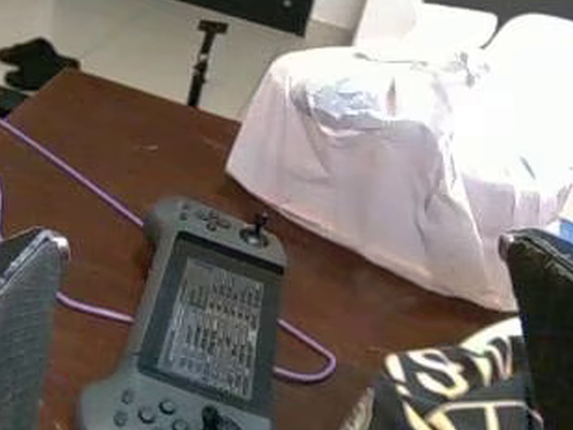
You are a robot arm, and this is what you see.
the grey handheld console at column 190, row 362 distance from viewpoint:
39.1 cm.
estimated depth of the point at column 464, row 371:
33.3 cm.
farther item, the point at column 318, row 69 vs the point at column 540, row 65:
The point at column 540, row 65.
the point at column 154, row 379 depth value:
37.3 cm.
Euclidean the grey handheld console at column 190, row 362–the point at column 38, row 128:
29.7 cm.
